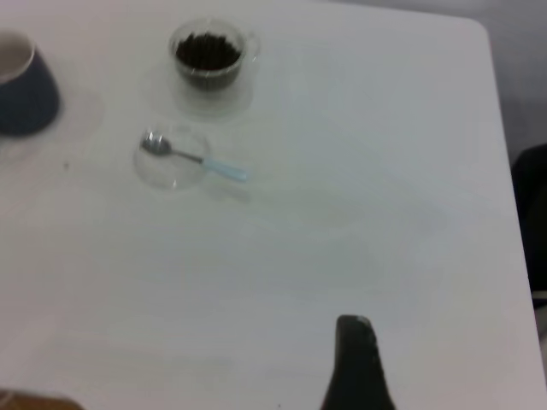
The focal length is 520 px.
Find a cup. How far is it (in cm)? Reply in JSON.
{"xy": [29, 94], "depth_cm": 55.3}
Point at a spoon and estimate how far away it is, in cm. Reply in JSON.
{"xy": [155, 143], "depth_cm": 60.1}
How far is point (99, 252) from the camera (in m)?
0.534
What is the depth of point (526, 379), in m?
0.490
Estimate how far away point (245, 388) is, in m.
0.474
